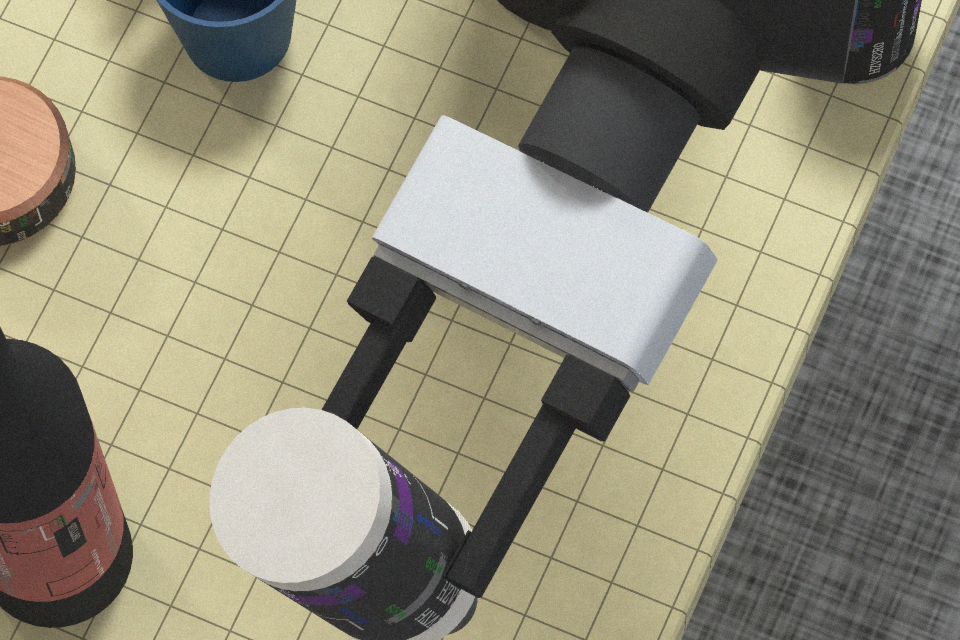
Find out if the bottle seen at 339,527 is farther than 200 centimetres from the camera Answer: no
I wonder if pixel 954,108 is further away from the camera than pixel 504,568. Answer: yes
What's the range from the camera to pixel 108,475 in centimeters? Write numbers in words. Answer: one hundred sixty-eight centimetres
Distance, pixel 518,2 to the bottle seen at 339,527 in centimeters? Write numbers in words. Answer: sixty centimetres
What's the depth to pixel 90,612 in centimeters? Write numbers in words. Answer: one hundred seventy-five centimetres
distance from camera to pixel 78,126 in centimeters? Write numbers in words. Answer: one hundred eighty-six centimetres
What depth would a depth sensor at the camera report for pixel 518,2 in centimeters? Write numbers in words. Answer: one hundred eighty-six centimetres
